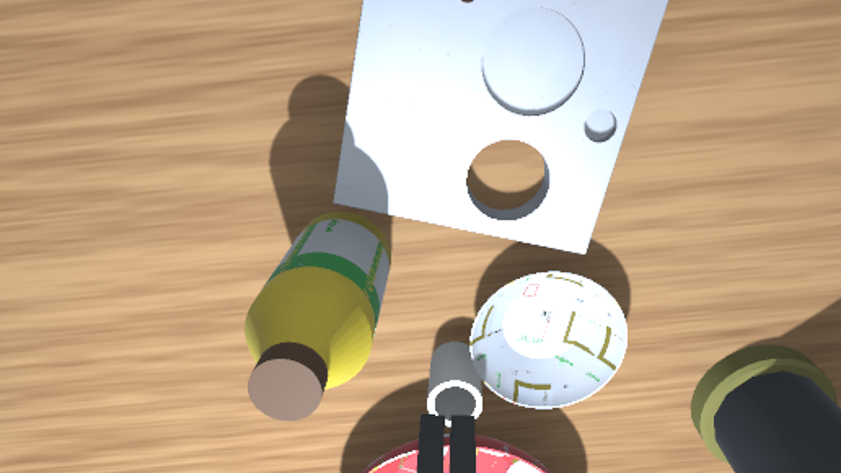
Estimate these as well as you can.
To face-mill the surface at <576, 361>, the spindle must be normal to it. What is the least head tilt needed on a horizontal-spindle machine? ~45 deg.
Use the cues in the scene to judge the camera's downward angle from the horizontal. ~69 deg.
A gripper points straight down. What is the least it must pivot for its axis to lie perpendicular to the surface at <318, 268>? ~90 deg.
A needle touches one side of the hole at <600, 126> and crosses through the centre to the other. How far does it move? ~2 cm.
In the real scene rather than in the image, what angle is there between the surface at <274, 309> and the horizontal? ~59 deg.
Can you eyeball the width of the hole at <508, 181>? ~5 cm.
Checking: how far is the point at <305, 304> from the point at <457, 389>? ~16 cm.
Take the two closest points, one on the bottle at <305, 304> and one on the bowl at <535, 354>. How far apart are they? ~6 cm.
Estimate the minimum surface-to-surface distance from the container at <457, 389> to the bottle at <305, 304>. ~6 cm.
